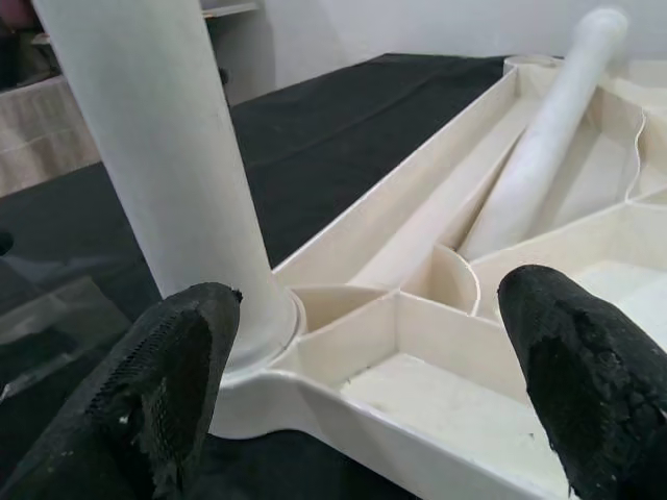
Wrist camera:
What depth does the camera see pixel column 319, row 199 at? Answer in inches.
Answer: about 12.9 in
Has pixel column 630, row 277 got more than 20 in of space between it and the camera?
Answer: no
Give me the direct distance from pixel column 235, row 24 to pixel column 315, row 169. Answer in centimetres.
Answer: about 66.4 cm
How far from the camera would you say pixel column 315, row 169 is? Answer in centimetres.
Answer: about 38.1 cm
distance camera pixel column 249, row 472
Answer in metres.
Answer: about 0.153 m
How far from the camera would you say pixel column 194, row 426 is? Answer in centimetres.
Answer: about 7.3 cm
